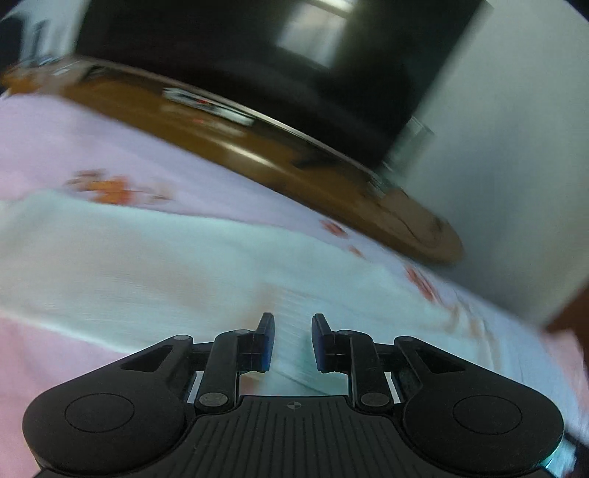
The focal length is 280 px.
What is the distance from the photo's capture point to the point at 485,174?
88.3 cm

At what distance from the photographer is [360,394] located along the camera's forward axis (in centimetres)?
6.4

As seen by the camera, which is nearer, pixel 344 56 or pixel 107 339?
pixel 107 339

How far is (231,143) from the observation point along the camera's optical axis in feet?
2.022

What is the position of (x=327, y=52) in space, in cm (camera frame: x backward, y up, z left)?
(-55.3, 51.0, -8.1)

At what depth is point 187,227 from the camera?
0.223 meters

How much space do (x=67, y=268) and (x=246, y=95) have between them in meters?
0.674

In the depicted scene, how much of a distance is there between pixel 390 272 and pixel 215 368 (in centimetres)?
27.0

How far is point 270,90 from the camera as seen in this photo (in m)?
0.635

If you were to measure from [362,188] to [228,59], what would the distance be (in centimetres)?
51.6

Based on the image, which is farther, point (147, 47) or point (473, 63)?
point (473, 63)

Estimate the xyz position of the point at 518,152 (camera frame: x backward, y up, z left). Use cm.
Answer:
(-79.0, 41.9, -90.9)

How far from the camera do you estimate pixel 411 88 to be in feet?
1.863

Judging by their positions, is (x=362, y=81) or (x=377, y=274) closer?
(x=377, y=274)

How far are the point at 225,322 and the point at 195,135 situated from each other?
570mm

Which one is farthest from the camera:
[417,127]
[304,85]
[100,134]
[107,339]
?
[417,127]

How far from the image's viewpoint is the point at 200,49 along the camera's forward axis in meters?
0.570

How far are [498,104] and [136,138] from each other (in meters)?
1.137

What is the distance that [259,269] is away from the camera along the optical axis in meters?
0.224

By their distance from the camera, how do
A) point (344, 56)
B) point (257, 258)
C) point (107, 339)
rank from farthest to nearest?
point (344, 56), point (257, 258), point (107, 339)

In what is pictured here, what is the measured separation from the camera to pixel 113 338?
13.2 cm

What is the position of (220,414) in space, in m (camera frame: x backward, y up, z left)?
(-0.058, -0.039, 0.018)

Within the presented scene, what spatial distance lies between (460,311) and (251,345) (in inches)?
12.84
